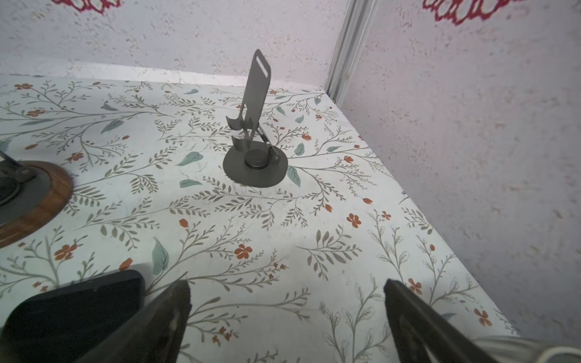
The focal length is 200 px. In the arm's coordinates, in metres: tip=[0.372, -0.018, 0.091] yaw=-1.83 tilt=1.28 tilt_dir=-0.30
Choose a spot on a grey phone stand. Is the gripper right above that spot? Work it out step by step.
Grey phone stand: pixel (255, 165)
Spot straight below the gripper: (270, 333)
Error right in the picture ≈ -0.031 m
Error up in the picture ≈ 0.163 m
Picture right, in the arm's axes = (cos(yaw), sin(yaw)) = (cos(-1.83), sin(-1.83)) = (-0.256, -0.967)
Picture up, in the arm's axes = (-sin(yaw), cos(yaw)) = (0.967, -0.256)
Move = error right × picture right + error up × picture up = -0.031 × (-0.256, -0.967) + 0.163 × (0.967, -0.256) = (0.166, -0.012) m
Target = tip + move = (0.372, -0.018) + (0.166, -0.012) = (0.538, -0.030) m
Distance to move = √(0.166² + (-0.012)²) = 0.166 m
Lined up (within 0.02 m)? 0.166 ≥ 0.02, so no
